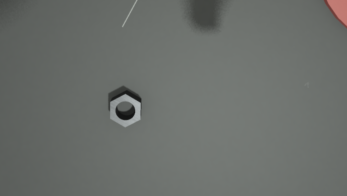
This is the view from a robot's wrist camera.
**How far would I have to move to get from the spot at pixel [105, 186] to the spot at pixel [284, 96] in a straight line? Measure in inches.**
4.5 inches

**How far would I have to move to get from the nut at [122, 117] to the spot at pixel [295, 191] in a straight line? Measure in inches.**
4.3 inches

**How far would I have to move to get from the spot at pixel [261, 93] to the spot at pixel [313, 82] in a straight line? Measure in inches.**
1.1 inches

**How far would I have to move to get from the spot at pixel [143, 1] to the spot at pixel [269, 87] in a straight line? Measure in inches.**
3.2 inches

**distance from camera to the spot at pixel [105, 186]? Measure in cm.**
22.7 centimeters

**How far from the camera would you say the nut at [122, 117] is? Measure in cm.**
21.1 centimeters

